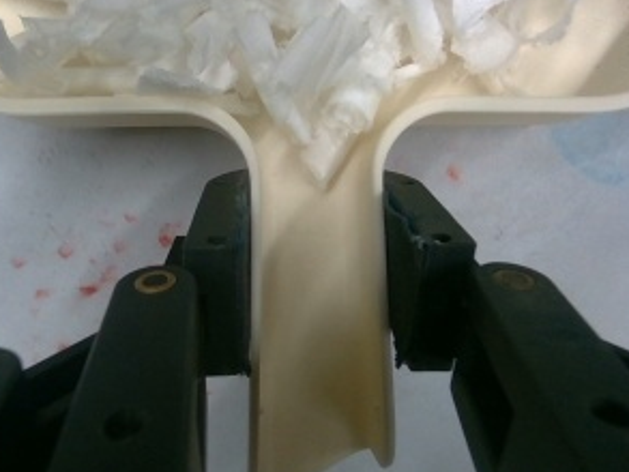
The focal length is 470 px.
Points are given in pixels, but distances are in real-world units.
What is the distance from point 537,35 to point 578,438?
0.087 metres

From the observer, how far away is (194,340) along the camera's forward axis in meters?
0.063

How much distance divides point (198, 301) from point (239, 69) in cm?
5.0

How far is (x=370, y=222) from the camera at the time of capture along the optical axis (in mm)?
97

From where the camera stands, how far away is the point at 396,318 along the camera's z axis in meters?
0.088

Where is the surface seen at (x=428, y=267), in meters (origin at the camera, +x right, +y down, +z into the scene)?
(0.018, 0.005, 0.077)

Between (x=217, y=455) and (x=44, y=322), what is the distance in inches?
2.30

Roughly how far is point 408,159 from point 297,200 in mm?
39

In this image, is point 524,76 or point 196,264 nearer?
point 196,264

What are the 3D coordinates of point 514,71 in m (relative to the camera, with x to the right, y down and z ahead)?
(0.044, -0.036, 0.106)

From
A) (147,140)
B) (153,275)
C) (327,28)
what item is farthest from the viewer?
(147,140)

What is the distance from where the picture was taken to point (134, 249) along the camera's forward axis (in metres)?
0.118

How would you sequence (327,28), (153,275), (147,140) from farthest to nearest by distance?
1. (147,140)
2. (327,28)
3. (153,275)

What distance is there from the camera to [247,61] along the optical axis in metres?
0.095

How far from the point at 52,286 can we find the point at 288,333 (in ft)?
0.212

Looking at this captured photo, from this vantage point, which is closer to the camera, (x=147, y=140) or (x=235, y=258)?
(x=235, y=258)

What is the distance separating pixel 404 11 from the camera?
0.317ft

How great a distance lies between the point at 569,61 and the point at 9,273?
0.145 metres

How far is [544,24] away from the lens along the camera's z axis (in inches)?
4.13

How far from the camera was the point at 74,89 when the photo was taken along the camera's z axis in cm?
9.5

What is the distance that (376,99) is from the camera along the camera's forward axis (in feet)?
0.318

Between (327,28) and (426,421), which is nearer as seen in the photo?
(327,28)

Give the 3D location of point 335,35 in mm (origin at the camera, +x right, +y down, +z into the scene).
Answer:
(4, -40, 94)
